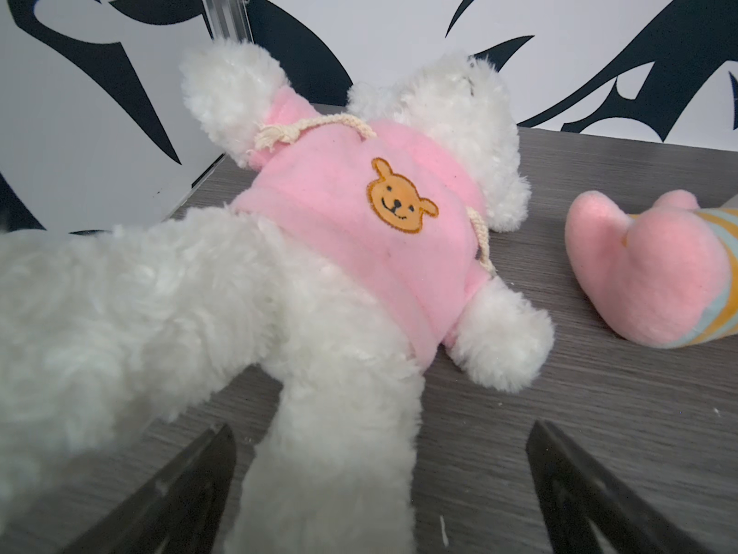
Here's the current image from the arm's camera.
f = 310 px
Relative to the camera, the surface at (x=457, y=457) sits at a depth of 0.15 metres.
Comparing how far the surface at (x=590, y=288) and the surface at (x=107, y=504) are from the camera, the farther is the surface at (x=590, y=288).
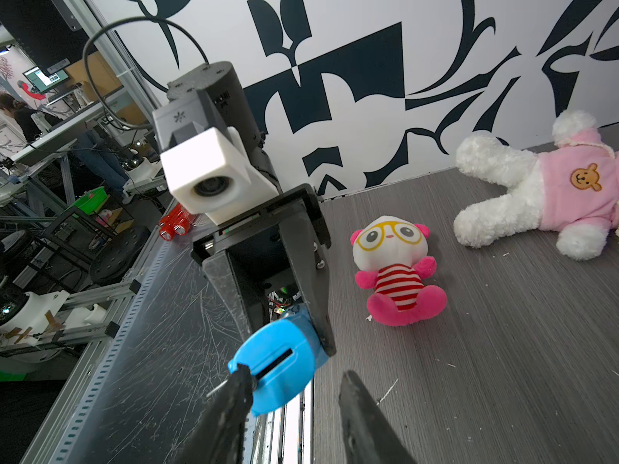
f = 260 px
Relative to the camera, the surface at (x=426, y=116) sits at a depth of 0.61 metres.
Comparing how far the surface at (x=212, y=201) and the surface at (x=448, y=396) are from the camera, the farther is the surface at (x=448, y=396).
